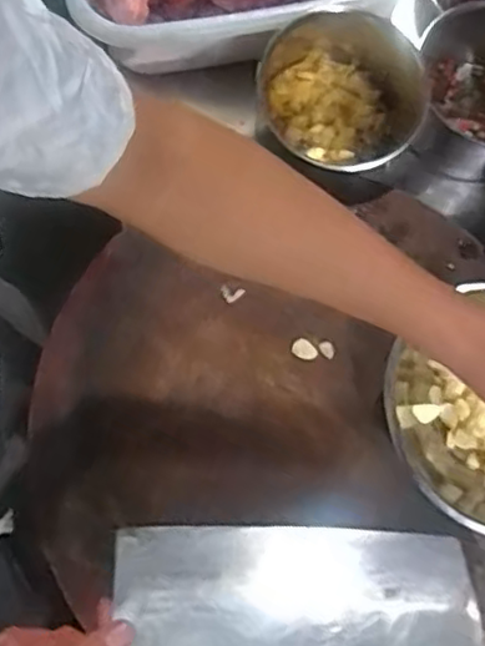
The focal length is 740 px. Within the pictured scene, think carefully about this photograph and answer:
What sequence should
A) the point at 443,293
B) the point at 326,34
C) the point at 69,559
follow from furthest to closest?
the point at 326,34 > the point at 69,559 > the point at 443,293

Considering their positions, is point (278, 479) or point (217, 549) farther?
point (278, 479)

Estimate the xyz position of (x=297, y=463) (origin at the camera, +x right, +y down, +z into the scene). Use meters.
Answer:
(0.042, 0.105, 0.623)

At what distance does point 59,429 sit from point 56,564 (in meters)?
0.097

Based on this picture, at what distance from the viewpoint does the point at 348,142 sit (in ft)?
2.405

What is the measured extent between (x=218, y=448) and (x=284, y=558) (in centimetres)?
11.9

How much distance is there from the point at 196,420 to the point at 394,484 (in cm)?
16.0

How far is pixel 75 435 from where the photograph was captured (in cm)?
61.9

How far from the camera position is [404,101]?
2.372 feet

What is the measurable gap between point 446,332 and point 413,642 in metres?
0.185

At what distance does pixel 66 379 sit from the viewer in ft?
2.062

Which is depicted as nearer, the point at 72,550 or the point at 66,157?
the point at 66,157

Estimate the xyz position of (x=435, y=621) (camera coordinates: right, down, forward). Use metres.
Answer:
(0.116, 0.175, 0.507)

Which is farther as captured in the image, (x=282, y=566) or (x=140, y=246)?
(x=140, y=246)

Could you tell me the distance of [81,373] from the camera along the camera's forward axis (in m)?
0.628

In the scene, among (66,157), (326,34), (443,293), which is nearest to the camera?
(66,157)

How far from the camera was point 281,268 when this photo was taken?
47.5cm

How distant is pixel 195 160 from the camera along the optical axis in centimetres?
42.0

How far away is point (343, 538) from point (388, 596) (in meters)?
0.042

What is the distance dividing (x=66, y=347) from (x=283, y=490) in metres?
0.208

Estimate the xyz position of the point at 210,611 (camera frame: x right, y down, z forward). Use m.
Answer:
(-0.022, 0.171, 0.500)

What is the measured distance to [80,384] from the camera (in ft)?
2.057

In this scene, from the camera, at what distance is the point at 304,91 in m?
0.725
